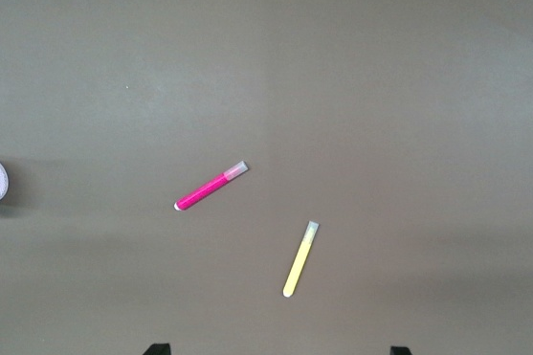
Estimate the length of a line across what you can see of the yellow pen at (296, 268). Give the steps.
Actual size ≈ 13.2 cm
Endpoints: (286, 296), (314, 222)
Size in the image = √((314 − 286)² + (296 − 222)²) = 79 px
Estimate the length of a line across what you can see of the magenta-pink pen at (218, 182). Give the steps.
Actual size ≈ 13.5 cm
Endpoints: (175, 209), (246, 165)
Size in the image = √((246 − 175)² + (209 − 165)²) = 84 px
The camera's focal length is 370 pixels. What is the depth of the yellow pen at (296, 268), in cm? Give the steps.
Depth = focal length × actual size / size in the image = 370 × 13.2 / 79 = 61.8 cm
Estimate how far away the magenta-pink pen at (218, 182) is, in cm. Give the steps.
Depth = focal length × actual size / size in the image = 370 × 13.5 / 84 = 59.5 cm
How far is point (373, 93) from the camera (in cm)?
55.4
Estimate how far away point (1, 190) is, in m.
0.590
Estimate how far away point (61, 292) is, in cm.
63.6
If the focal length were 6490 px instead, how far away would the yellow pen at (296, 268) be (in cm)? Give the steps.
Depth = focal length × actual size / size in the image = 6490 × 13.2 / 79 = 1084.4 cm
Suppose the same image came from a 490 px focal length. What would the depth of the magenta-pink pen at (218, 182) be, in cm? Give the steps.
Depth = focal length × actual size / size in the image = 490 × 13.5 / 84 = 78.8 cm
